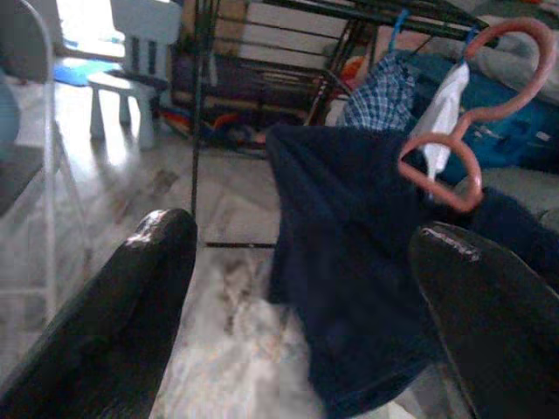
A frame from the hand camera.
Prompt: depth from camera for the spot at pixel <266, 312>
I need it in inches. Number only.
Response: 42.8

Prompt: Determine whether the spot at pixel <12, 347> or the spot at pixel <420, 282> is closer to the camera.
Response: spot at pixel <420, 282>

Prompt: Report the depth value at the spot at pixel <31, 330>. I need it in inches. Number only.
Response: 35.0

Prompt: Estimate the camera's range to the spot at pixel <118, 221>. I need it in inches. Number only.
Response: 50.2

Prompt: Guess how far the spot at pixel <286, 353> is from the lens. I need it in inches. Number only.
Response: 38.9

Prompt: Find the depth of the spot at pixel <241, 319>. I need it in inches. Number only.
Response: 41.1

